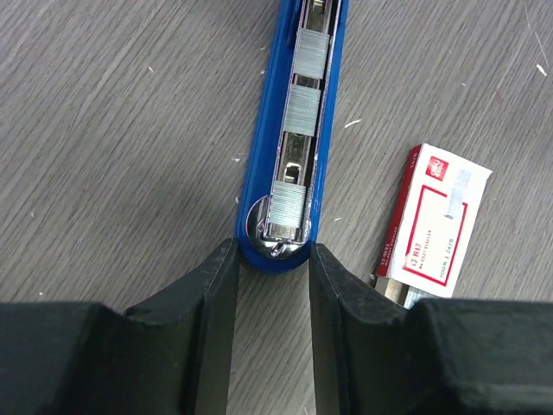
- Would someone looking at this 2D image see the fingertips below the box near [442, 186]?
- Yes.
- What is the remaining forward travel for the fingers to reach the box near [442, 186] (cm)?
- 3.1 cm.
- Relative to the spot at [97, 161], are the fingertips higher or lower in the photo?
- Lower.
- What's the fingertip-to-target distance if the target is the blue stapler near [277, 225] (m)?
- 0.013 m.
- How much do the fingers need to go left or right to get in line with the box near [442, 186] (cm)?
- Right by 8.3 cm.
